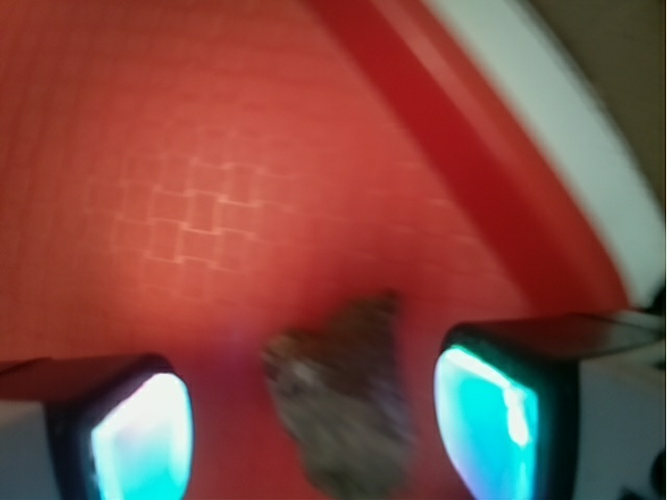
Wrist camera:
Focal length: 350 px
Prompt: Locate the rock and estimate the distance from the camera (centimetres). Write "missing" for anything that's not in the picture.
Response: (x=342, y=397), 6 cm

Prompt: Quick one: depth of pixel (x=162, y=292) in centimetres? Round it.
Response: 8 cm

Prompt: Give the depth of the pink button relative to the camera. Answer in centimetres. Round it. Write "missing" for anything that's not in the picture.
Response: missing

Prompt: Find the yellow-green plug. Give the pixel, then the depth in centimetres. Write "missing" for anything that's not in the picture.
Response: missing

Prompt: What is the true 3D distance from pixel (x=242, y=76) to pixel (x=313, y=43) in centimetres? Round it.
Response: 2 cm

